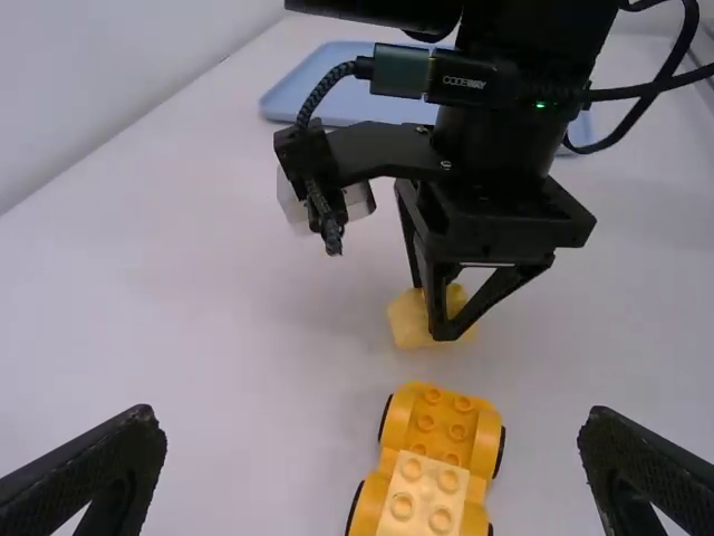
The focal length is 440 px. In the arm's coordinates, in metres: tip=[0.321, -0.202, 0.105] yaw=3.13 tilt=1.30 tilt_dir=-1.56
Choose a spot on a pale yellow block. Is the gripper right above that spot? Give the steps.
Pale yellow block: at (427, 488)
Going straight down, the gripper lands: below the picture
Offset right in the picture: about 0.018 m
Offset up in the picture: about 0.027 m
Picture right, in the arm's axes = (cos(yaw), sin(yaw)) = (cos(3.13), sin(3.13)) = (-1.000, 0.012)
Picture up, in the arm's axes = (-sin(yaw), cos(yaw)) = (-0.012, -1.000)
Move = offset right * picture right + offset up * picture up = 0.018 * (-1.000, 0.012) + 0.027 * (-0.012, -1.000) = (-0.018, -0.027) m
Target = tip + move = (0.321, -0.202) + (-0.018, -0.027) = (0.303, -0.229) m
Length of the move = sqrt((-0.018)^2 + (-0.027)^2) = 0.032 m
Lined up (within 0.02 m)? 0.032 >= 0.02, so no
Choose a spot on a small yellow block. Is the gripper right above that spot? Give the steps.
Small yellow block: at (407, 315)
Going straight down, the gripper lands: below the picture
Offset right in the picture: about 0.016 m
Offset up in the picture: about 0.130 m
Picture right, in the arm's axes = (cos(yaw), sin(yaw)) = (cos(3.13), sin(3.13)) = (-1.000, 0.012)
Picture up, in the arm's axes = (-sin(yaw), cos(yaw)) = (-0.012, -1.000)
Move = offset right * picture right + offset up * picture up = 0.016 * (-1.000, 0.012) + 0.130 * (-0.012, -1.000) = (-0.018, -0.130) m
Target = tip + move = (0.321, -0.202) + (-0.018, -0.130) = (0.303, -0.332) m
Length of the move = sqrt((-0.018)^2 + (-0.130)^2) = 0.131 m
Lined up (within 0.02 m)? 0.131 >= 0.02, so no
